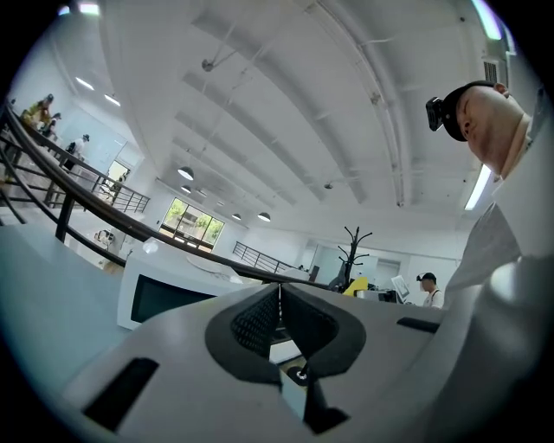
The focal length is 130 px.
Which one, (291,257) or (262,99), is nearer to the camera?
(262,99)

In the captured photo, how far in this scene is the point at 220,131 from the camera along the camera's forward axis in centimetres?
322.9

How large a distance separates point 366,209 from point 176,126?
23.027 feet

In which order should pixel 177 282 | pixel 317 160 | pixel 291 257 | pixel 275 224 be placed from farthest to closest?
pixel 275 224 → pixel 291 257 → pixel 317 160 → pixel 177 282

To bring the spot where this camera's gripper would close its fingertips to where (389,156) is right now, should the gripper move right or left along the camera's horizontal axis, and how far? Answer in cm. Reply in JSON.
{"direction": "right", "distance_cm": 200.6}

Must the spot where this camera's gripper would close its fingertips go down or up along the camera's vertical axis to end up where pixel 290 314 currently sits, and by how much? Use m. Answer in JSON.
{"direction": "down", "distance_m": 0.022}

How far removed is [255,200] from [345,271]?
5648 millimetres

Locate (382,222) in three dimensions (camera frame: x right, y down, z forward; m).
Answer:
(3.340, 0.075, 3.601)

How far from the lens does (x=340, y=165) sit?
109.66 inches

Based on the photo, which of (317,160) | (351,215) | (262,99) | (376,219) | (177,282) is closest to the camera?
(177,282)

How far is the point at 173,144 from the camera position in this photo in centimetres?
374.3

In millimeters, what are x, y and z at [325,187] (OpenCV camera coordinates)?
(1021, -724, 2711)

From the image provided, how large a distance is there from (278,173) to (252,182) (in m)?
1.335

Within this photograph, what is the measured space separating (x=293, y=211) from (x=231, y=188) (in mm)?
3058

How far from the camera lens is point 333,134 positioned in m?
2.272

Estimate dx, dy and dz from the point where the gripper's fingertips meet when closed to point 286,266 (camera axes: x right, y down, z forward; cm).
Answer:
(30.3, 172.7, 482.1)

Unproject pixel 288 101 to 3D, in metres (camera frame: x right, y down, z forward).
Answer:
(0.165, -2.026, 1.769)

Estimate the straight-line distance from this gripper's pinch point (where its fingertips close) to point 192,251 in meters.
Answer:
0.754

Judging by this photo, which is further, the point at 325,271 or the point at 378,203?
the point at 325,271

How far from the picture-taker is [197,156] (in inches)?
168.01

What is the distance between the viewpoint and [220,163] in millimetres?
4503

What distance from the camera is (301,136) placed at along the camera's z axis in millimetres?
2668

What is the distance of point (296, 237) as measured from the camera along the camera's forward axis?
17.986ft

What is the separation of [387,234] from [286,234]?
384.2 centimetres

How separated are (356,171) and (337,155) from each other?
0.737 meters

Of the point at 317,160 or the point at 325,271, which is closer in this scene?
the point at 317,160

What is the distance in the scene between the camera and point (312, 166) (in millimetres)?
3469
